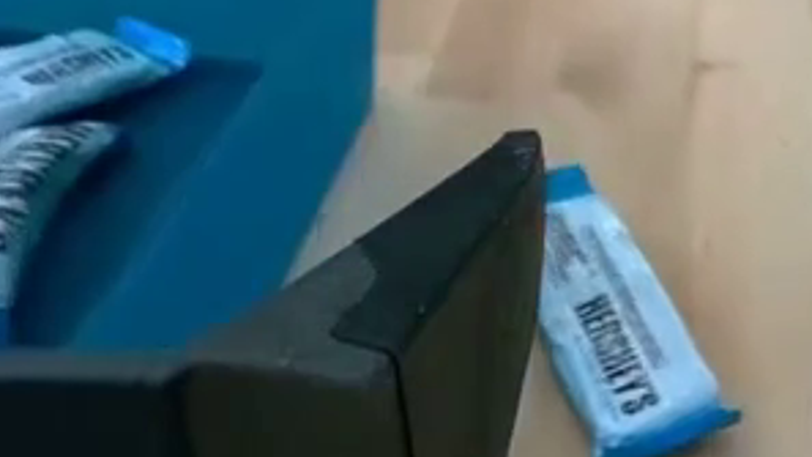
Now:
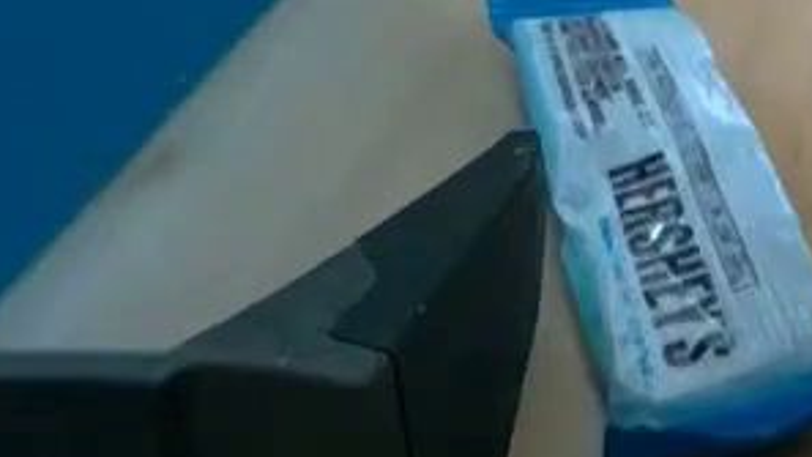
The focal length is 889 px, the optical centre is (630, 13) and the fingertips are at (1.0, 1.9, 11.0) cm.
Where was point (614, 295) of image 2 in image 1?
[588, 379]
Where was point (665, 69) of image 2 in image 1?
[598, 240]
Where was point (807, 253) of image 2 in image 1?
[690, 342]
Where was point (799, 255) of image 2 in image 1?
[686, 345]
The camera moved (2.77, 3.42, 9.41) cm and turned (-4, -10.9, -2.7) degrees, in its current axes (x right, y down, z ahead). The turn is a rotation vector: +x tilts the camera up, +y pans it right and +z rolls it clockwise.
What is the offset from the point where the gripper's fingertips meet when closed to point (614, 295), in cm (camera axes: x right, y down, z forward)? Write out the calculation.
Same point in image 1: (588, 379)
Lens distortion: small
Without the rotation = (588, 379) rotated by (4, 10.9, 2.7) degrees = (741, 312)
Shift in x = 741 - 614 = 127 px
Pixels from centre = 741 - 630 = 111 px
Depth = (focal length · move right - pixels from centre · move ahead) / shift = (889 · 2.77 - 111 · 9.41) / 127 = (2462.53 - 1044.51) / 127 = 1418.02 / 127 = 11.2 cm
Right of the camera = (x - centre x) · depth / focal length = (614 - 630) · 11.2 / 889 = -0.2 cm
Down from the camera = (y - centre y) · depth / focal length = (295 - 13) · 11.2 / 889 = 3.6 cm
From the fingertips = (right, down, depth) - fingertips = (-0.2, 3.6, 11.2) - (1.0, 1.9, 11.0) = (-1.2, 1.7, 0.2) cm
Between the fingers? maybe
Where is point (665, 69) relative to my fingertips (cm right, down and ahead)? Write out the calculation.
Same point in image 1: (598, 240)
Lens distortion: small
Without the rotation = (598, 240) rotated by (4, 10.9, 2.7) degrees = (758, 179)
Shift in y = 179 - 69 = 110 px
Pixels from centre = 179 - 13 = 166 px
Depth = (focal length · move down - pixels from centre · move ahead) / shift = (889 · 3.42 - 166 · 9.41) / 110 = (3040.38 - 1562.06) / 110 = 1478.32 / 110 = 13.4 cm
Right of the camera = (x - centre x) · depth / focal length = (665 - 630) · 13.4 / 889 = 0.5 cm
Down from the camera = (y - centre y) · depth / focal length = (69 - 13) · 13.4 / 889 = 0.8 cm
From the fingertips = (right, down, depth) - fingertips = (0.5, 0.8, 13.4) - (1.0, 1.9, 11.0) = (-0.5, -1.1, 2.4) cm
Between the fingers? no
